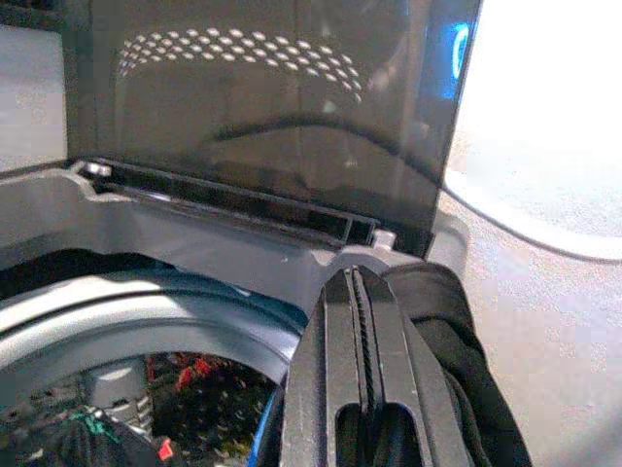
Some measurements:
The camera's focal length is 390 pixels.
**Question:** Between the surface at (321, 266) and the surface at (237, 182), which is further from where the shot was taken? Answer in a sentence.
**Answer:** That's the surface at (237, 182).

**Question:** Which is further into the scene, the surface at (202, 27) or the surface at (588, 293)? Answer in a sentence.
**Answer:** It's the surface at (588, 293).

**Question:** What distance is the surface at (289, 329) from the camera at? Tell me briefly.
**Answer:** Somewhere near 41.7 cm.

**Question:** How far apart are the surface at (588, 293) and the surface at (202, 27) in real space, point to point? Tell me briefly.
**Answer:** Around 50.1 cm, point to point.

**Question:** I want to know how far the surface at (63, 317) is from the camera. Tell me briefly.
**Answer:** Roughly 41.5 cm from the viewpoint.

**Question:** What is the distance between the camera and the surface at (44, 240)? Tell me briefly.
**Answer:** Maybe 41.5 cm.

